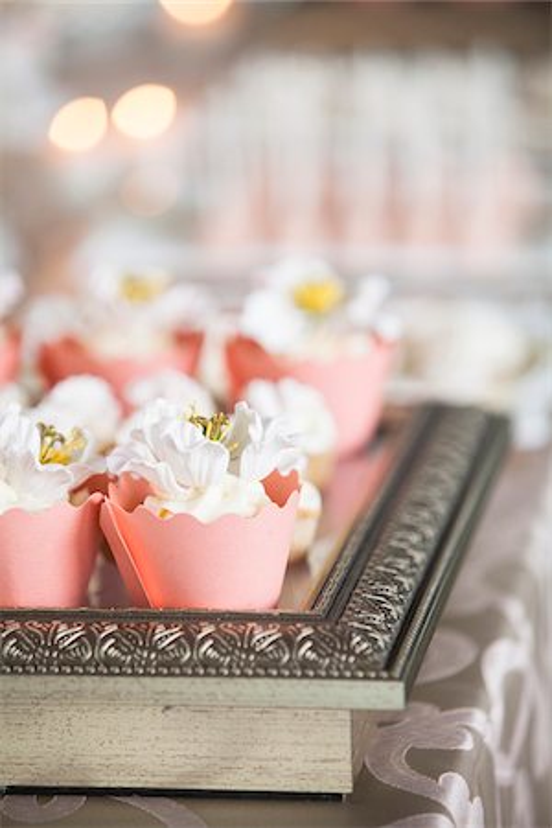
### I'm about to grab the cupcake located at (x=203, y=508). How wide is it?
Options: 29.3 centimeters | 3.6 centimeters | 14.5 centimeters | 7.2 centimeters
7.2 centimeters

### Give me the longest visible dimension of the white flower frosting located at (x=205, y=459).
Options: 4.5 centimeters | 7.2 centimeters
7.2 centimeters

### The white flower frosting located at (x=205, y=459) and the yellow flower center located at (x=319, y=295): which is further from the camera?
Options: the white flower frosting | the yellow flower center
the yellow flower center

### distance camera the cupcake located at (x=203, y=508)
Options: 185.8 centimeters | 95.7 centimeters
95.7 centimeters

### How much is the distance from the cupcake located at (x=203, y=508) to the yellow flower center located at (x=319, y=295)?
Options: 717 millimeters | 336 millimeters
336 millimeters

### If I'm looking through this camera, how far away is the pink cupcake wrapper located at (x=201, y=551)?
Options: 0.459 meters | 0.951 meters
0.951 meters

